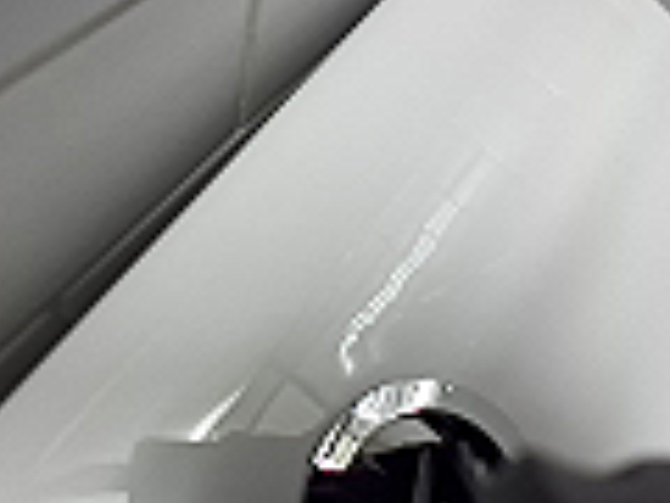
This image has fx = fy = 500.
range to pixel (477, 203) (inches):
6.2
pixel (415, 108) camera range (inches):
6.5
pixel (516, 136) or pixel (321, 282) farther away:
pixel (516, 136)
